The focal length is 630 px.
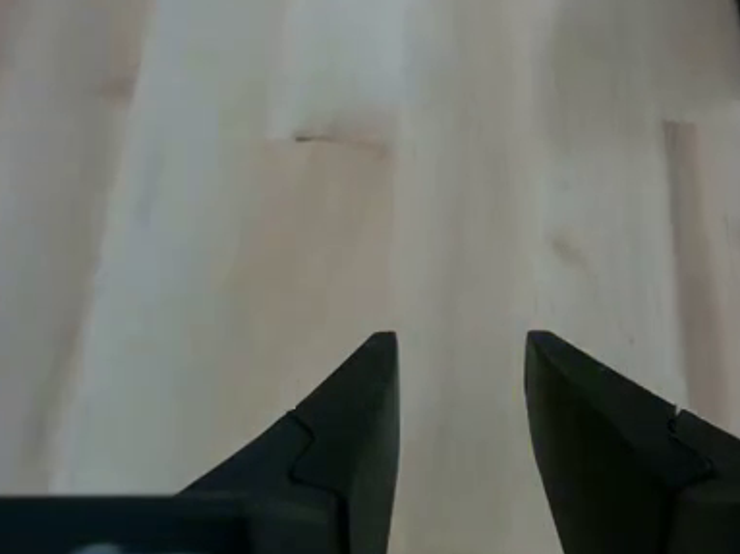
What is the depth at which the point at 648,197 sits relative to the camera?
19.3cm

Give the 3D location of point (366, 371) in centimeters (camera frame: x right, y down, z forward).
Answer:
(0.0, 1.3, 8.9)

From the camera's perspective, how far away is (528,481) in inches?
6.76

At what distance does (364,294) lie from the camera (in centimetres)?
19.0

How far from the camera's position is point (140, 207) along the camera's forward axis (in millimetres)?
202

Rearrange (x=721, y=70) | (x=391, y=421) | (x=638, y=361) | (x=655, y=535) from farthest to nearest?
(x=721, y=70), (x=638, y=361), (x=391, y=421), (x=655, y=535)

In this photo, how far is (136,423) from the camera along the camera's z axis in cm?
18.3

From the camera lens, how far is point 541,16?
8.48 inches

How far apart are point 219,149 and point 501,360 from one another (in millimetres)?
112

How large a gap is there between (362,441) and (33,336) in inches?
6.19

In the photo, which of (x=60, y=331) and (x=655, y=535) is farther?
(x=60, y=331)

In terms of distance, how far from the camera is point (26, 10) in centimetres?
22.6

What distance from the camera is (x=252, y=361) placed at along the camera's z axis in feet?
0.610

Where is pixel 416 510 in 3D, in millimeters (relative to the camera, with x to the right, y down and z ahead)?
(13, 64, 172)

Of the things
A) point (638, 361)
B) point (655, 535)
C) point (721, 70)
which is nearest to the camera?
point (655, 535)

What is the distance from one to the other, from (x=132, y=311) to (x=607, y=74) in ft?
0.564

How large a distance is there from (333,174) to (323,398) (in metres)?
0.131

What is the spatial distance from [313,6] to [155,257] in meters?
0.103

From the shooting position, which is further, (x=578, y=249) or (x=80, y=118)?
(x=80, y=118)

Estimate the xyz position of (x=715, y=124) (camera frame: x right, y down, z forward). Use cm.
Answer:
(11.6, -5.1, 20.0)

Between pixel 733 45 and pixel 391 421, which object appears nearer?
pixel 391 421

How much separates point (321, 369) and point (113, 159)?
9.7 cm

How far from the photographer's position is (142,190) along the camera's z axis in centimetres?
20.4
